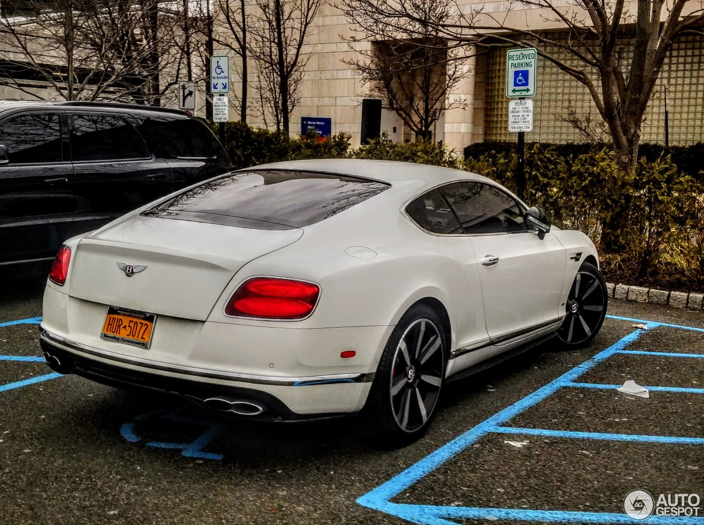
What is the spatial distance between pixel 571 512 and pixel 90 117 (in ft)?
21.2

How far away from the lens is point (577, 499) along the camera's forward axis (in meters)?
3.81

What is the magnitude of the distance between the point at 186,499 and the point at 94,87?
16572 mm

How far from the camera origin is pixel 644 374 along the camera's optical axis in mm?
6086

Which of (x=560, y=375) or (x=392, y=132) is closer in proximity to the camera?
(x=560, y=375)

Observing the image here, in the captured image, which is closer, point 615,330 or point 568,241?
point 568,241

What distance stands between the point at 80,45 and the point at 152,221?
13400 millimetres

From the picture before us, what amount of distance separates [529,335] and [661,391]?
96 cm

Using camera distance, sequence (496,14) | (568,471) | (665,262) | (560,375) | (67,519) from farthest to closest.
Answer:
1. (496,14)
2. (665,262)
3. (560,375)
4. (568,471)
5. (67,519)

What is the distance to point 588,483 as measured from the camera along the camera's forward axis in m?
4.00

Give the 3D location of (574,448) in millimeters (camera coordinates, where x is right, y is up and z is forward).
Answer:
(1201, -1006, 4480)

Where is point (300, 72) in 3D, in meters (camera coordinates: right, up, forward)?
(-2.00, 7.41, 32.31)

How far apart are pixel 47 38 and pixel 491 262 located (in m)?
13.4

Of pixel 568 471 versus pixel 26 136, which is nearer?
pixel 568 471

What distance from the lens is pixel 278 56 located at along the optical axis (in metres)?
22.8

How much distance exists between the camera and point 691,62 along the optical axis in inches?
1057

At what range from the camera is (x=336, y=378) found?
3.90m

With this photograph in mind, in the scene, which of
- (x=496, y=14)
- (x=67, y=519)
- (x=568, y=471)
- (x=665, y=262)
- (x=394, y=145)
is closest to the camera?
(x=67, y=519)

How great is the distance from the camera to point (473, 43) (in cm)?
1205

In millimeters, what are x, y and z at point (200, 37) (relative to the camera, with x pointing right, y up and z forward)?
(-4788, 7108, 26234)

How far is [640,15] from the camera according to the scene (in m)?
11.2

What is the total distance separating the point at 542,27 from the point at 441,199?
24.7 m

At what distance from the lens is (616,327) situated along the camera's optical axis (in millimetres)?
7820
